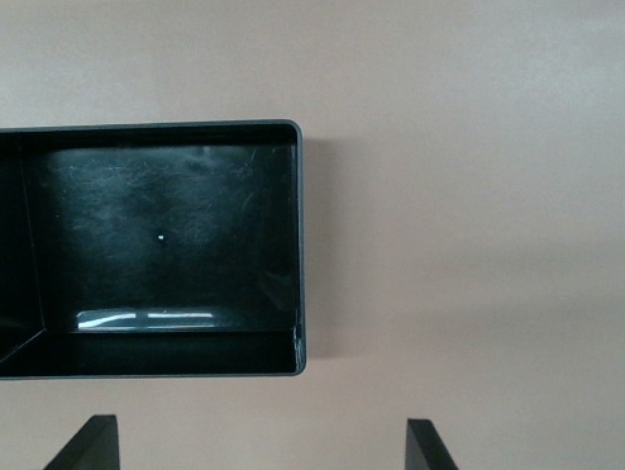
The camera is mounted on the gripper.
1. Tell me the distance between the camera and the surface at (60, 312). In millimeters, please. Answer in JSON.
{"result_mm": 561}
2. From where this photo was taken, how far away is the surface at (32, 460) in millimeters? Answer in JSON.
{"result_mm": 592}
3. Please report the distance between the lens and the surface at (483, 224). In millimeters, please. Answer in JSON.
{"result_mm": 548}
